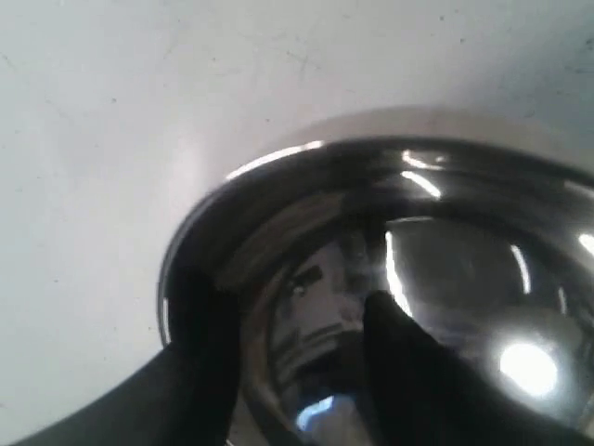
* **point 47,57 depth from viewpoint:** 11.1 cm
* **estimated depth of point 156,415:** 6.6 cm
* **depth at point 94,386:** 15.2 cm
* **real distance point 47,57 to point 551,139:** 14.0 cm
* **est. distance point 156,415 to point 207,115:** 7.8 cm
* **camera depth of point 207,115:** 12.2 cm
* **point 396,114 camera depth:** 12.9 cm
